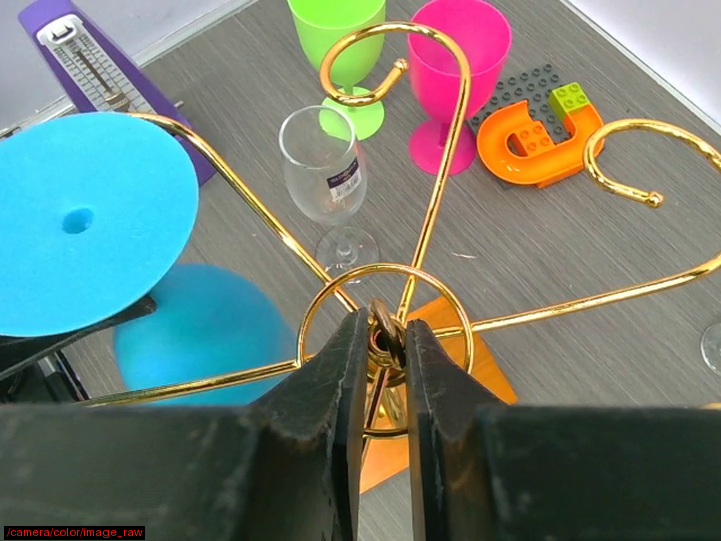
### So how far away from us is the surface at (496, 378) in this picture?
442 mm.

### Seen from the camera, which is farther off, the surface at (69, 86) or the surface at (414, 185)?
The surface at (414, 185).

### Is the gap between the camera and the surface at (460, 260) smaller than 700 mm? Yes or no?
Yes.

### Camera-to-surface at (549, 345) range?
465 mm.

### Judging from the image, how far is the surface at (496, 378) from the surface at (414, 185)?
223 mm.

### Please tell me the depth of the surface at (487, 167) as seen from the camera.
505 mm.

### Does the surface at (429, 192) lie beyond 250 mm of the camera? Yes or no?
Yes.

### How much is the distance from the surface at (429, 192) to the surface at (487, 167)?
66 mm.

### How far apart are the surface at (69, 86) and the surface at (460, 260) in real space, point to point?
382 mm.

